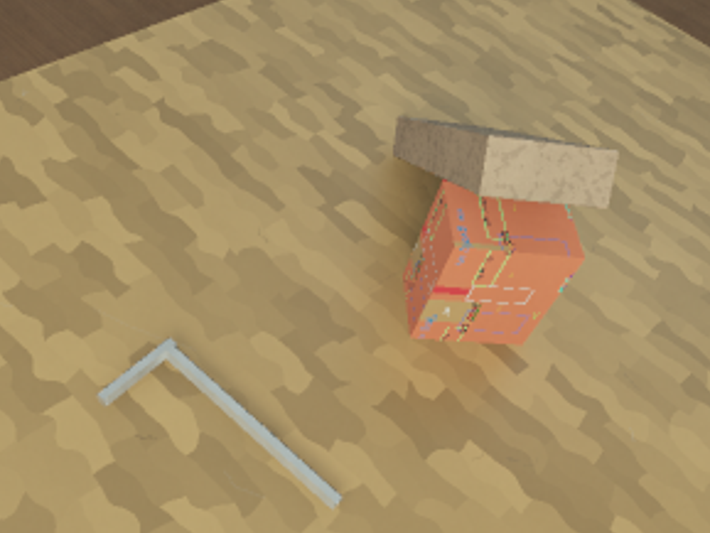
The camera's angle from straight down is 39 deg.
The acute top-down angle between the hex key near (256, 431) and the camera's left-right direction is 39 deg.
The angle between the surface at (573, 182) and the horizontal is 52 deg.
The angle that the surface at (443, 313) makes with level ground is 90 deg.
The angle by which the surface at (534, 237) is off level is 0 deg.
